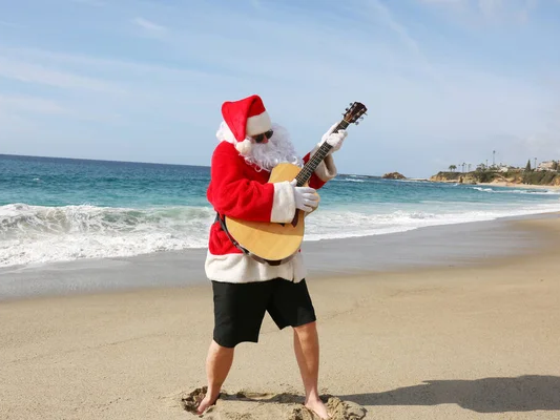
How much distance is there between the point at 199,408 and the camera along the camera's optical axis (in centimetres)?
297

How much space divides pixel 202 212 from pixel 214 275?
1331 cm

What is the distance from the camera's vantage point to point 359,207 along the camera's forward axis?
2269 cm

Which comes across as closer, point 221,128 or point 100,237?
point 221,128

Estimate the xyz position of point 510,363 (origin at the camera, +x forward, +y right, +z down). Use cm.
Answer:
(381, 150, 101)

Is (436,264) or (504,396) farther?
(436,264)

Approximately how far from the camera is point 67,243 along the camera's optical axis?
29.4 feet

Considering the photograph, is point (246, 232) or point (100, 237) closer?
point (246, 232)

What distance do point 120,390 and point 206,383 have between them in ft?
1.59

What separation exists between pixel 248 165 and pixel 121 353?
1792 millimetres

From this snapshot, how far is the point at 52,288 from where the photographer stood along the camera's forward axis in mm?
5938

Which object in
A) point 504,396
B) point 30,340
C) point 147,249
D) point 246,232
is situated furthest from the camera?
point 147,249

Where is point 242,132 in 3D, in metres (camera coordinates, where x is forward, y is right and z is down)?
(2.73, -0.18, -0.36)

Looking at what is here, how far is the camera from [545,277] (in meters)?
7.15

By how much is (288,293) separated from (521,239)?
34.7 feet

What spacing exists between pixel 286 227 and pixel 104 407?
1328 millimetres

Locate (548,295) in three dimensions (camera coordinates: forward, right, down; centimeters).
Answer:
(590, 272, 87)

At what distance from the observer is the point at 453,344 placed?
13.8ft

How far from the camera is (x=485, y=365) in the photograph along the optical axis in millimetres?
3755

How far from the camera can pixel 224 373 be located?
2946 millimetres

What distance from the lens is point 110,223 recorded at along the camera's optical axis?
1224 cm

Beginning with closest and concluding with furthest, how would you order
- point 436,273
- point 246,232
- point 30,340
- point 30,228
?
point 246,232
point 30,340
point 436,273
point 30,228

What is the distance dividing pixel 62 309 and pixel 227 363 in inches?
105
